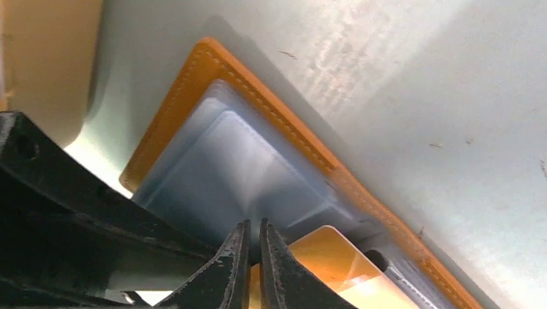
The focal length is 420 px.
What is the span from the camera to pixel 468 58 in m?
0.10

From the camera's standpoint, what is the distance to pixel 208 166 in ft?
0.48

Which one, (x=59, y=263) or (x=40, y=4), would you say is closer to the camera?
(x=40, y=4)

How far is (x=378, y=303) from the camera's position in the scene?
0.14 meters

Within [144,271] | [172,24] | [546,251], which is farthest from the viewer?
[144,271]

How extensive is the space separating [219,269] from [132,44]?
0.317ft

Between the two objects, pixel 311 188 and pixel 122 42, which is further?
pixel 122 42

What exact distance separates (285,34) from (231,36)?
0.062 feet

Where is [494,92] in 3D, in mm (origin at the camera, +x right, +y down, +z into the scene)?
(52, -15, 101)

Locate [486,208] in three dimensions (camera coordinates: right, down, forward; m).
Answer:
(0.060, 0.015, 0.118)

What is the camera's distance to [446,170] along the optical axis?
118 mm

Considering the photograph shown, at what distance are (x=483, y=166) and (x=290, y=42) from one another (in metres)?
0.06

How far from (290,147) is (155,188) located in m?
0.06

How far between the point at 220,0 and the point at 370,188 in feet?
0.24

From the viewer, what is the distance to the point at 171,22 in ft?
0.46

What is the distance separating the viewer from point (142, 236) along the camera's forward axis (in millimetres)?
148

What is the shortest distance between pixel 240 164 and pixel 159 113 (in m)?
0.04

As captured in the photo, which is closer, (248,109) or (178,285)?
(248,109)

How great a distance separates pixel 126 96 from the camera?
171mm

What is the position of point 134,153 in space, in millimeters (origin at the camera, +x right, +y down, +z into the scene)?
(-59, -1, 175)

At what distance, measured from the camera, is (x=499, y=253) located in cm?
12.3

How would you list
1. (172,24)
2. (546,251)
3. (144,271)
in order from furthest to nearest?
(144,271) > (172,24) > (546,251)

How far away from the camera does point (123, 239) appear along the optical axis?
0.472 ft
